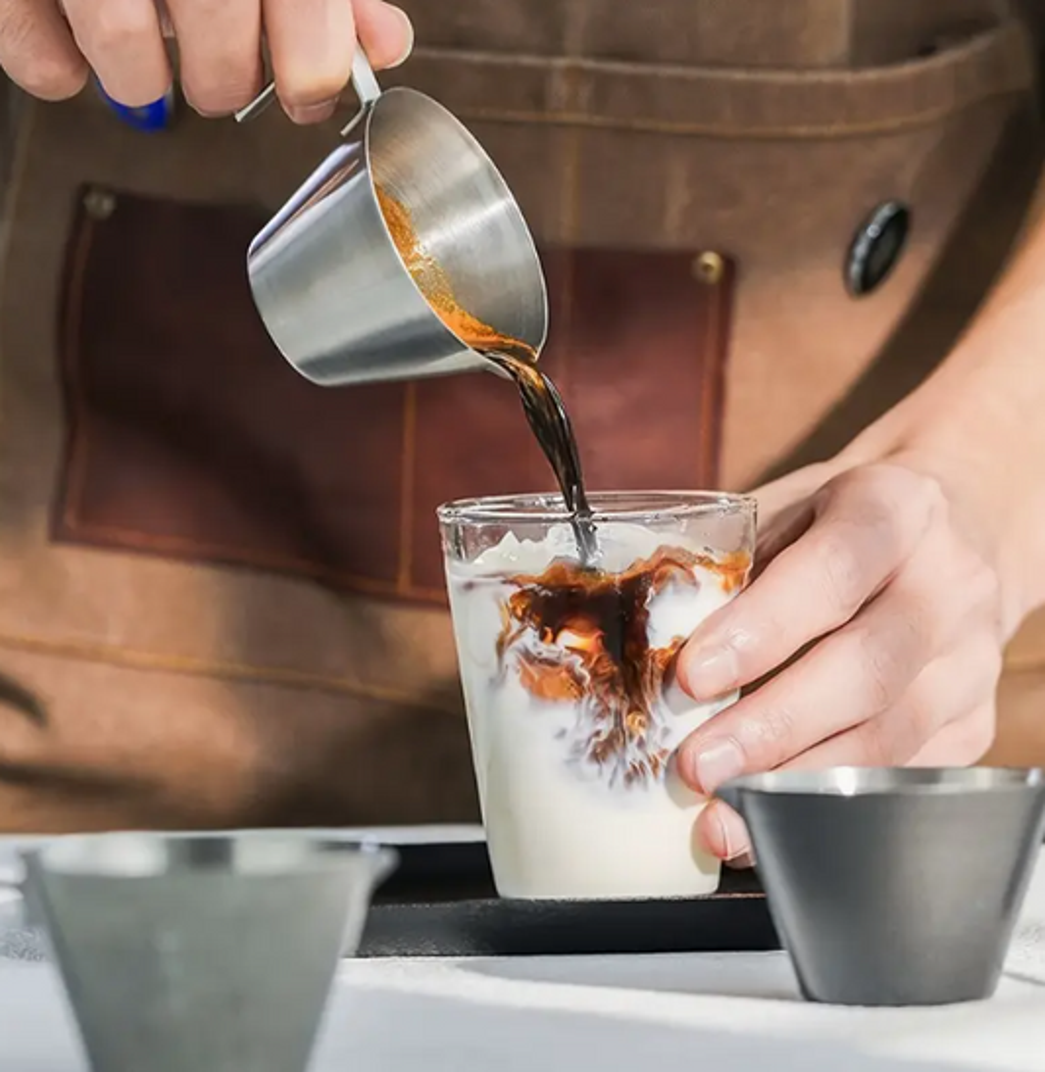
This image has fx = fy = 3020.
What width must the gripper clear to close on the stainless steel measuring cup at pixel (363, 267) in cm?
6.8
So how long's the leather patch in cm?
18.4
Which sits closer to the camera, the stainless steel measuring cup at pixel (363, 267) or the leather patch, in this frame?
stainless steel measuring cup
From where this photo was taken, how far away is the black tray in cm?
63.0
